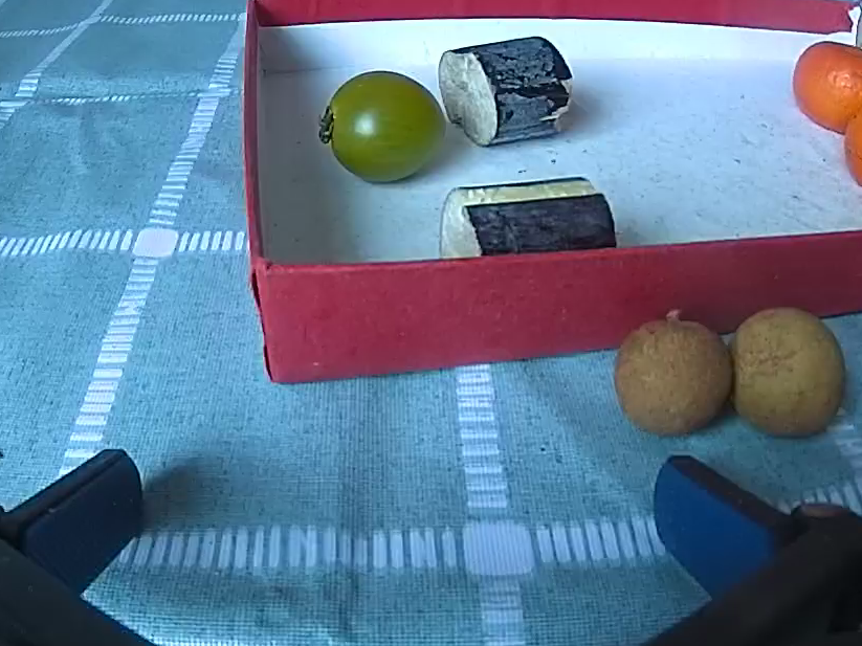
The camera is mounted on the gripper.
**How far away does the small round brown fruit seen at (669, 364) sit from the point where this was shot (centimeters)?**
15.3 cm

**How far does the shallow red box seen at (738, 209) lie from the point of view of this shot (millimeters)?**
234 mm

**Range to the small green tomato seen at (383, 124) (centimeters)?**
22.0 cm

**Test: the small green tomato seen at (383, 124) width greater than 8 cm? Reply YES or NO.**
NO

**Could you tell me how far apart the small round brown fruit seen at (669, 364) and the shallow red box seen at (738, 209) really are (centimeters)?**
10.5 cm

